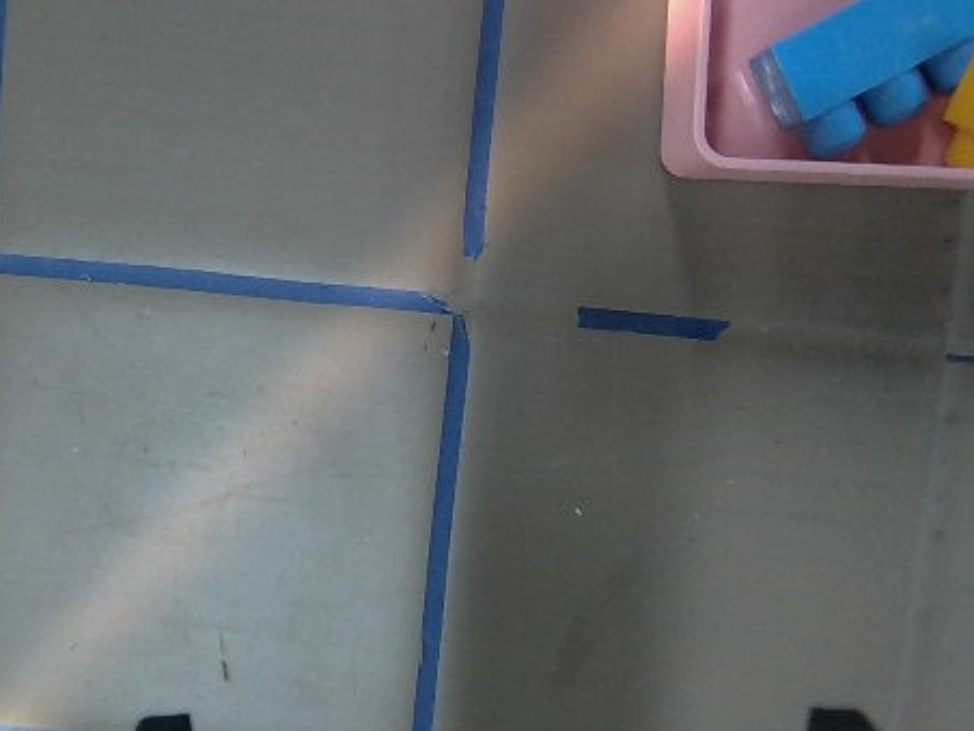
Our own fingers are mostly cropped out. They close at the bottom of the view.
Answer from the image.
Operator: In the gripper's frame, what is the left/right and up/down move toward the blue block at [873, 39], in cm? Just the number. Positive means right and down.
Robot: +18.9, -17.2
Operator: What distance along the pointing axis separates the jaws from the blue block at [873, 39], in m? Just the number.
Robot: 0.308
